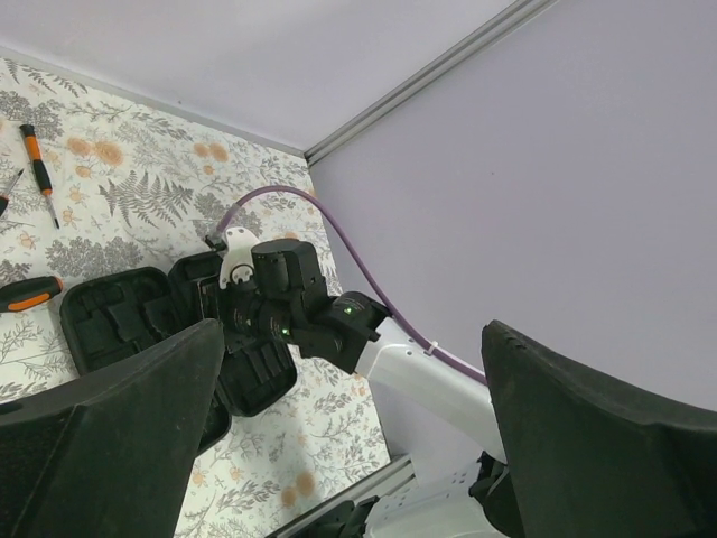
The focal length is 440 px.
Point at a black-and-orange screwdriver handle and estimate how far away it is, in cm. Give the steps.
Location: (20, 296)
Edges: (27, 279), (33, 306)
Size in pixels = sqrt((33 - 27)^2 + (306 - 279)^2) = 28 px
Physical size ≈ 3.1 cm
Depth = focal length * physical size / size in pixels = 440 * 3.1 / 28 = 48.7 cm
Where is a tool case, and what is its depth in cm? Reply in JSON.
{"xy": [115, 316], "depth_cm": 53.8}
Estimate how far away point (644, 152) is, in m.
0.712
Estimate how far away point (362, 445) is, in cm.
83.8
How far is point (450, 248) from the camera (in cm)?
89.0
